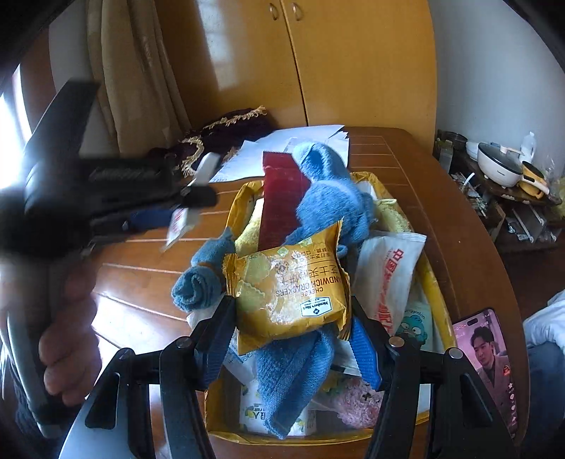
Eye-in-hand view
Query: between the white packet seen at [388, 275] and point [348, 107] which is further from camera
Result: point [348, 107]
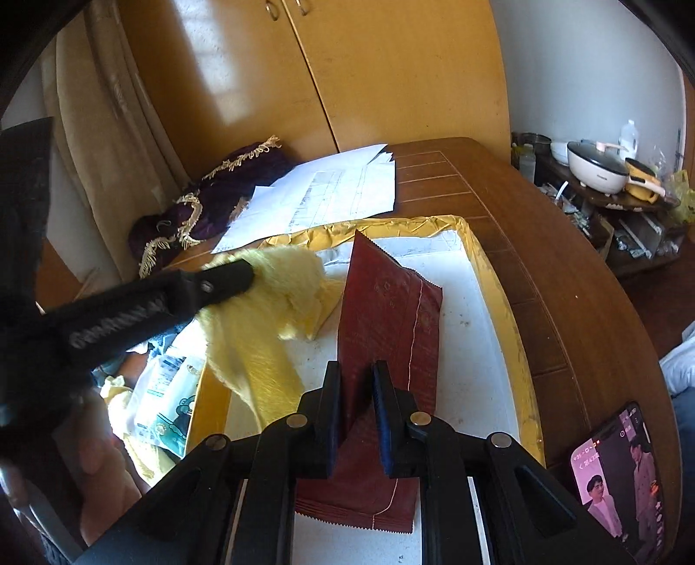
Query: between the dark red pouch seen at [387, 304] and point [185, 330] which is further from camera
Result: point [185, 330]
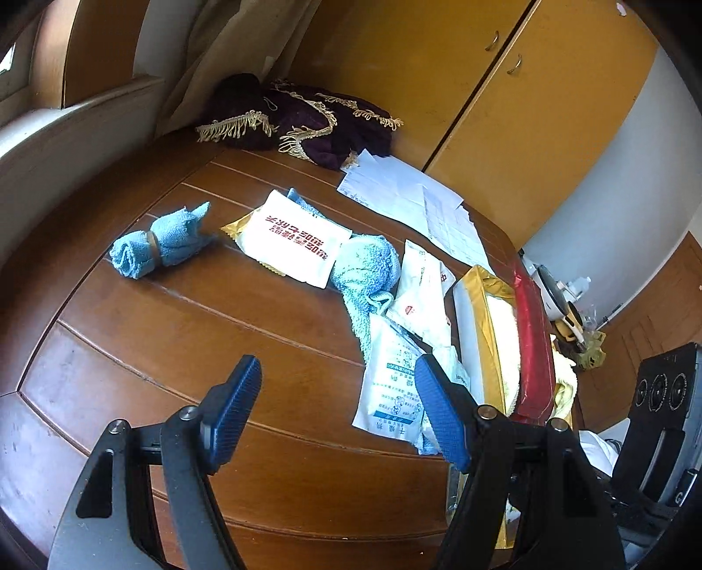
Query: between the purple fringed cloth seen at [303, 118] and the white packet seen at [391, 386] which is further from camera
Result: purple fringed cloth
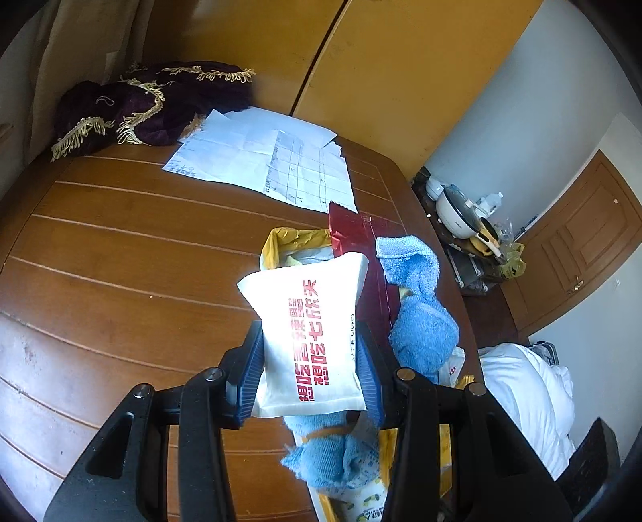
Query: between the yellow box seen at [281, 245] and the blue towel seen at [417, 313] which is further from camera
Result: yellow box
